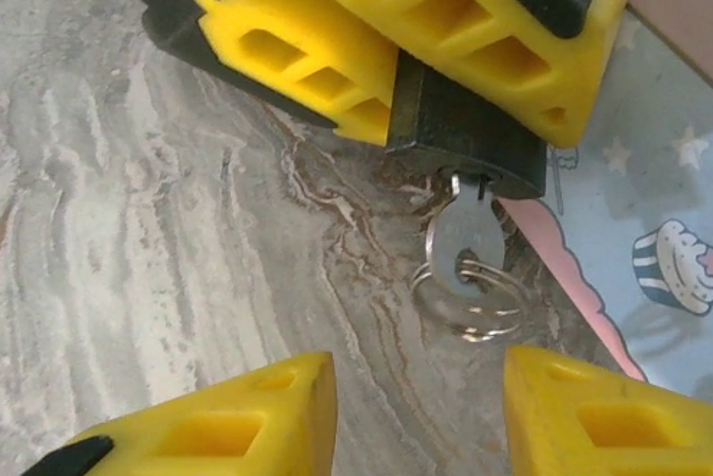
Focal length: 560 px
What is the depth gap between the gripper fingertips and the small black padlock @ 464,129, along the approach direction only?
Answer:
About 12 millimeters, forward only.
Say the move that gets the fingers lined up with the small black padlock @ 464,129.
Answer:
Approximately 7 millimeters right and 39 millimeters up.
